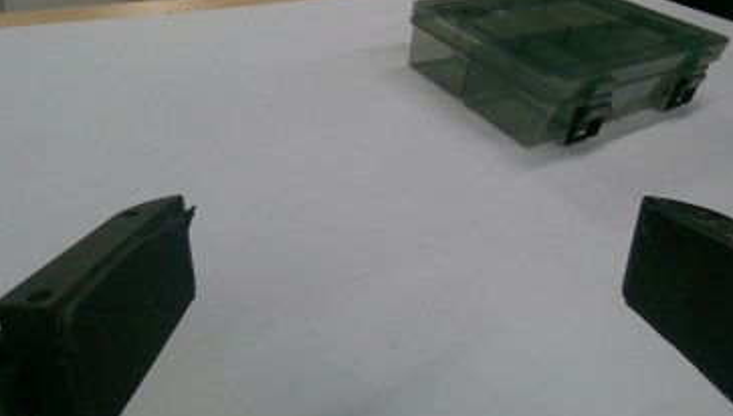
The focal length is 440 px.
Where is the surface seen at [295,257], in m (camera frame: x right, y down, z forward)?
(-0.030, 0.021, 0.186)

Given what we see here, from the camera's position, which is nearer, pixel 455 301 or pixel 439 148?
pixel 455 301

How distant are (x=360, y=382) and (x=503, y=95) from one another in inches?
7.70

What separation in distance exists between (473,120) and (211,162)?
165mm

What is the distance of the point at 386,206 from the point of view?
21.6 centimetres

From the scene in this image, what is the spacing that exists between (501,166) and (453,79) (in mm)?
83

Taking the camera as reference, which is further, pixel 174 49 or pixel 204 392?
pixel 174 49

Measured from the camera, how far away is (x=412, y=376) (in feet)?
0.500

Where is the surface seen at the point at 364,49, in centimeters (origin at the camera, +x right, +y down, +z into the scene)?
(-0.2, -12.8, 35.2)

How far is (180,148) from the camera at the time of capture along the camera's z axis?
0.232 metres

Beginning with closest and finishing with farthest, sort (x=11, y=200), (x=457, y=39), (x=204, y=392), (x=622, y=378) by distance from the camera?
(x=204, y=392), (x=622, y=378), (x=11, y=200), (x=457, y=39)

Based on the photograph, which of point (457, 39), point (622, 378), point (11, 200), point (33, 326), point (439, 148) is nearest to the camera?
point (33, 326)

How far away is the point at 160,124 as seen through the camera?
247mm

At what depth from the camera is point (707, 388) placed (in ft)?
0.533

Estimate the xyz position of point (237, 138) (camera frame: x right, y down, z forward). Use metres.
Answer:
(-0.072, -0.039, 0.244)

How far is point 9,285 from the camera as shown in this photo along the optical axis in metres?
0.159

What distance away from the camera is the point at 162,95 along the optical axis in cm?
26.9

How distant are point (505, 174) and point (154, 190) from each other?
0.183m

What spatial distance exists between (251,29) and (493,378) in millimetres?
326

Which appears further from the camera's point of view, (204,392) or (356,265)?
(356,265)

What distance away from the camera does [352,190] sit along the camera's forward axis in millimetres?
222

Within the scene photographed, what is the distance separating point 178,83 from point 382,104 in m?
0.133

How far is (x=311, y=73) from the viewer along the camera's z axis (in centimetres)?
31.2
